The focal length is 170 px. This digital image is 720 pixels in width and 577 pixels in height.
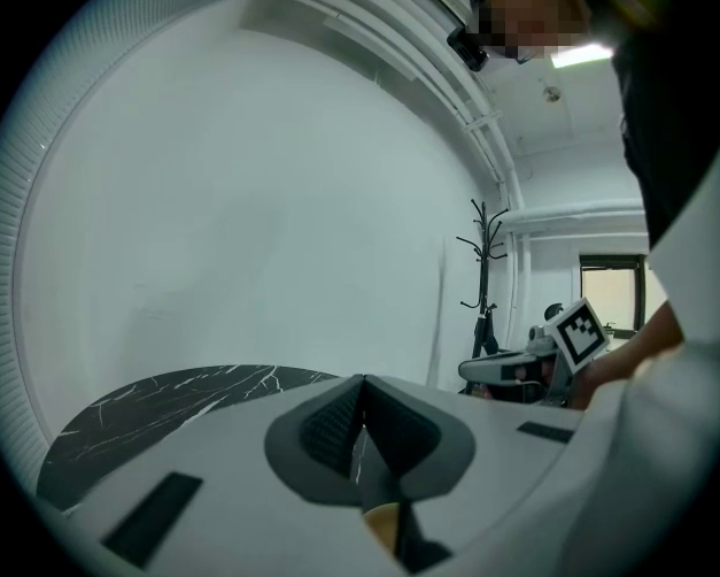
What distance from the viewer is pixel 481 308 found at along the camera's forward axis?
3.011ft

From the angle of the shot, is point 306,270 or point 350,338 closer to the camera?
point 306,270

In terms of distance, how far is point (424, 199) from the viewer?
1103 mm

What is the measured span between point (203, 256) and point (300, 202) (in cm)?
42.5

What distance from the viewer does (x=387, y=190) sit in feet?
3.011

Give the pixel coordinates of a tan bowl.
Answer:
[382,527]

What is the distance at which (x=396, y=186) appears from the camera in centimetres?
95.7

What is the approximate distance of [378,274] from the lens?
0.884 m

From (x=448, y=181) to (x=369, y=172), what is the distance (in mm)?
932

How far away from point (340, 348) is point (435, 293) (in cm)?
78.0

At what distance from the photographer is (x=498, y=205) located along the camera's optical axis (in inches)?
66.64

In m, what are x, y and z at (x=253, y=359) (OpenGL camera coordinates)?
(-0.400, -0.266, -0.562)

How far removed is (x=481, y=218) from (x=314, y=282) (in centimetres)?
110.0

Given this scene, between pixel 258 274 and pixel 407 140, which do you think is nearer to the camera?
pixel 258 274

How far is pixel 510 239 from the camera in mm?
1574

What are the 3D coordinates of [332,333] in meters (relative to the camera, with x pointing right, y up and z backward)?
(-0.122, -0.202, -0.747)

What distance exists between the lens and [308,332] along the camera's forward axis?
687 millimetres

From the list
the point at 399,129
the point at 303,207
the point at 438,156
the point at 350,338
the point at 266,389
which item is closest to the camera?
the point at 266,389
